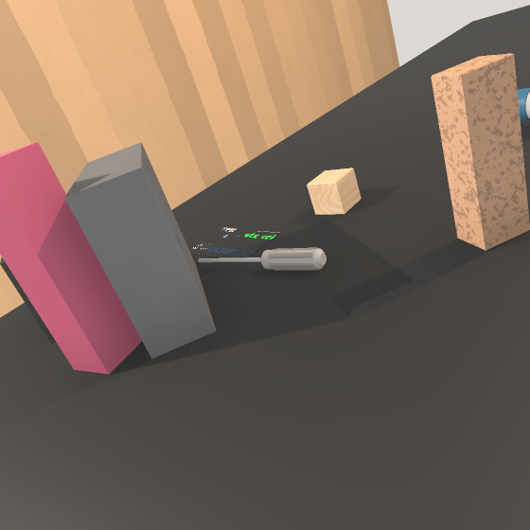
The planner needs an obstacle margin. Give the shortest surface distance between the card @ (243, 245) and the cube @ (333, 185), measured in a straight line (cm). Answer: 4
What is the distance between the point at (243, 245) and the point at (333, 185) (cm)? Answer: 10
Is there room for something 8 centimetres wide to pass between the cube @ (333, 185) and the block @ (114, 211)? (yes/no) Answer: Yes
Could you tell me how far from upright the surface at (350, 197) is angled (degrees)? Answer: 0
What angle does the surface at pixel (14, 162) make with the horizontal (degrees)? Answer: 90
